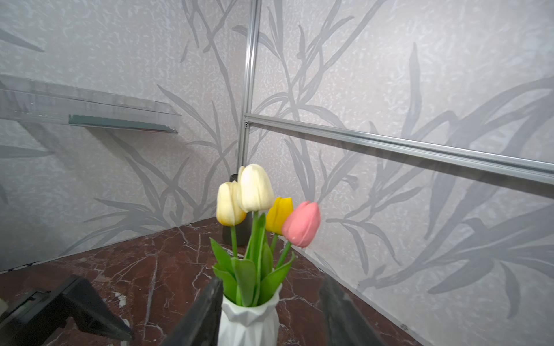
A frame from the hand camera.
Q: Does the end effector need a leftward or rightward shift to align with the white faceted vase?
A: left
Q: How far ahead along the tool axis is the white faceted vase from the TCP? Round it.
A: 2 inches
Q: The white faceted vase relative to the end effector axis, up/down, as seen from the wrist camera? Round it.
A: down by 5 inches
